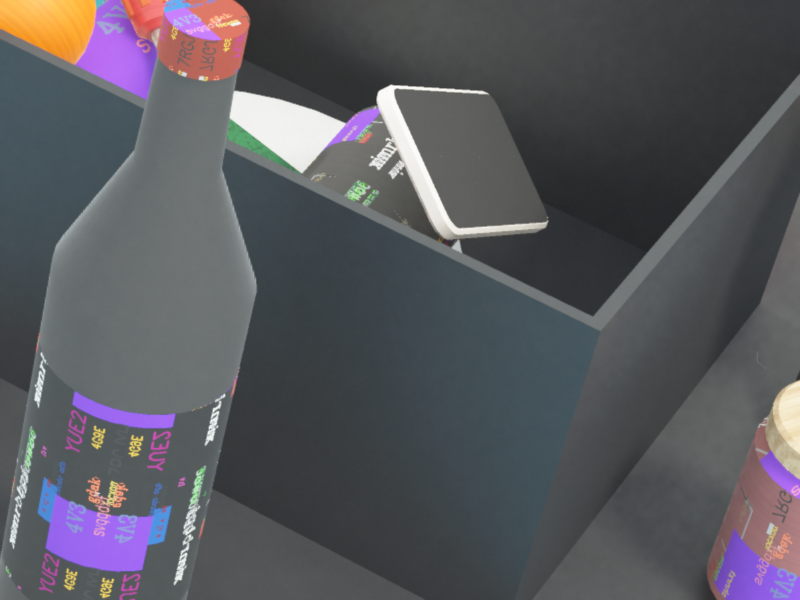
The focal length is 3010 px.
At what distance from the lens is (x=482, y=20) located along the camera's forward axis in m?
1.481

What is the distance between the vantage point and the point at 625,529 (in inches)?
52.70

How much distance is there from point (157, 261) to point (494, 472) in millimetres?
214

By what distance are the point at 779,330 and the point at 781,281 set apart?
0.041 m

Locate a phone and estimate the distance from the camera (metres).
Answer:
[462,162], 1.327 metres

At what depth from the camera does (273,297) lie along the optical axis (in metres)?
1.234

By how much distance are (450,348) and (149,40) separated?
230 mm

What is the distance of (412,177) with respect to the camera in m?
1.278

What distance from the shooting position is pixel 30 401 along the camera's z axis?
113.6 cm

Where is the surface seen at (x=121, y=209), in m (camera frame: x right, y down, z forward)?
(-0.099, -0.032, 1.073)

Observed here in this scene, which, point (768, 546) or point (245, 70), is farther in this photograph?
point (245, 70)

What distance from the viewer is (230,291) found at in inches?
42.91

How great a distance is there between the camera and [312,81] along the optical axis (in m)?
1.549

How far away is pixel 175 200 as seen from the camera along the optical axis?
1.066 m

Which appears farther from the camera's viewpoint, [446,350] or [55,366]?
[446,350]

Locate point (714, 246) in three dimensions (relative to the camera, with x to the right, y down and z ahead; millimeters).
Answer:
(137, -23, 1307)

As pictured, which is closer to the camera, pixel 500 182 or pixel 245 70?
pixel 500 182

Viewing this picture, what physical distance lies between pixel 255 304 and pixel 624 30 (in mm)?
296
